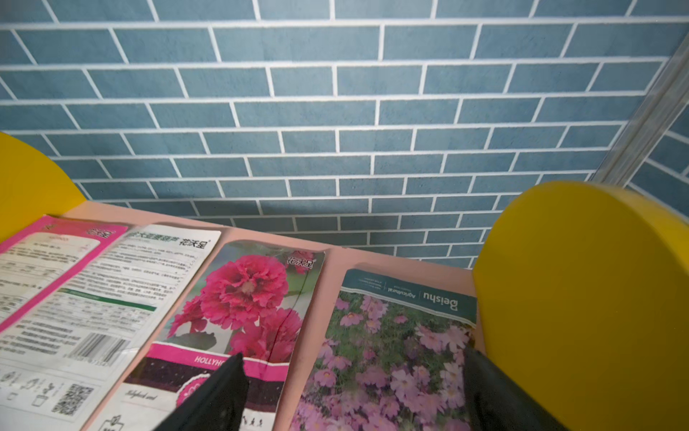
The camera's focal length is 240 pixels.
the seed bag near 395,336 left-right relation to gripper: right
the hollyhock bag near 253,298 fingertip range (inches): 6.0
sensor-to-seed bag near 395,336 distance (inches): 7.8
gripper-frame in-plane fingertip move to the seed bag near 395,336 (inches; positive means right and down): 1.5, 3.0
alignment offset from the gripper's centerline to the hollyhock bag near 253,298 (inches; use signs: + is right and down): -3.4, 2.6
